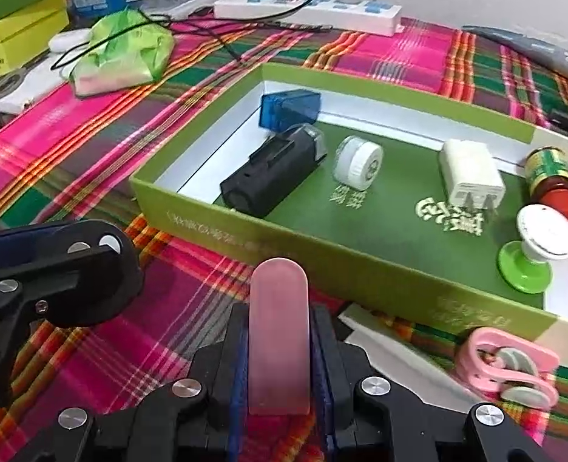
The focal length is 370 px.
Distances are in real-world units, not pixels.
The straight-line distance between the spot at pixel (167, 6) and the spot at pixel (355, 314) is 63.8cm.
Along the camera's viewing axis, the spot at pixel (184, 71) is 33.8cm out.
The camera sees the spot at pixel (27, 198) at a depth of 22.6cm.
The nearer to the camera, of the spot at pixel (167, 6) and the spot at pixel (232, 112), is the spot at pixel (232, 112).
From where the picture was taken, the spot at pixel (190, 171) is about 21.9cm away.
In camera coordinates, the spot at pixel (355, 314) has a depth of 14.8cm.
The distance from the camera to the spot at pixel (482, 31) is 40.6cm.
